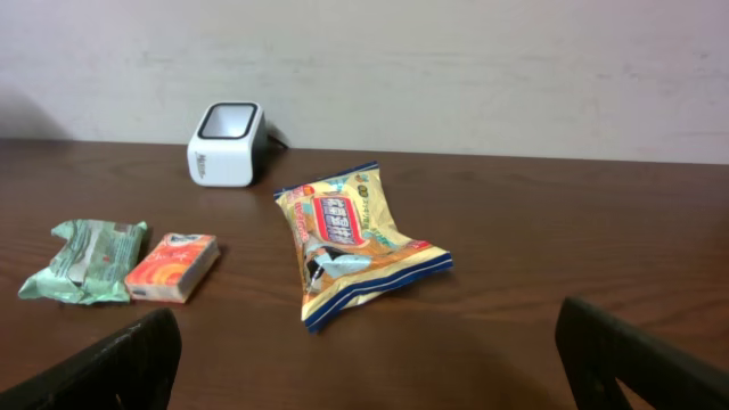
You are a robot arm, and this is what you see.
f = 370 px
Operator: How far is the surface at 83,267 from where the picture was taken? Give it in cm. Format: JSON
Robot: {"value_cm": 31.8}
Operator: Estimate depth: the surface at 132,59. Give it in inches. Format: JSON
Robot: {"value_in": 22.9}
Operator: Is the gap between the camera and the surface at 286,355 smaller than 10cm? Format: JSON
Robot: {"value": false}
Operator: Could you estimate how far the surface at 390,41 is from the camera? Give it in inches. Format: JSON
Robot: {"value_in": 20.7}
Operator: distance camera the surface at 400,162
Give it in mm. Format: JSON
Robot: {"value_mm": 577}
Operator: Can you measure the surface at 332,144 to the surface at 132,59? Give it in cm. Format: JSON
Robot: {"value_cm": 34.1}
